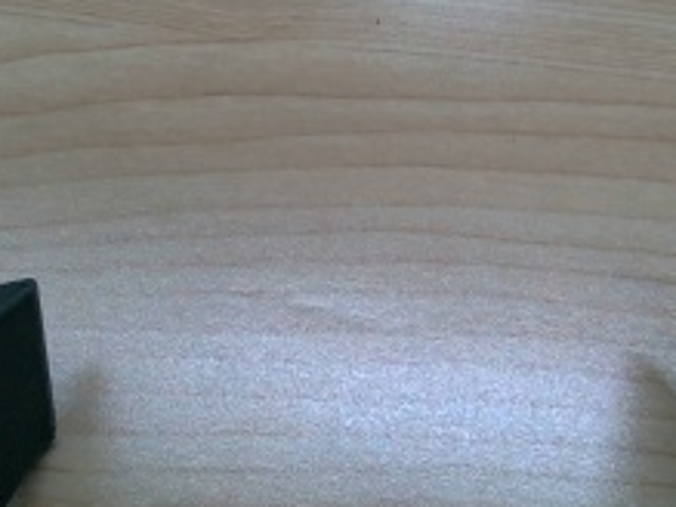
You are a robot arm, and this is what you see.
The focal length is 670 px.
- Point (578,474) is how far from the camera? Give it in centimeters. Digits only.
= 9.6
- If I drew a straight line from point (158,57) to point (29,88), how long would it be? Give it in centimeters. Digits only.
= 2.5
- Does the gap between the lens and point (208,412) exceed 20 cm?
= no
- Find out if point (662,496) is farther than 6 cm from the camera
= yes
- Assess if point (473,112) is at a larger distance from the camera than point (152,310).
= yes
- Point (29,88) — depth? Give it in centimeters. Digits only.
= 12.4
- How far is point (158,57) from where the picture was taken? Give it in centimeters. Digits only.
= 12.8
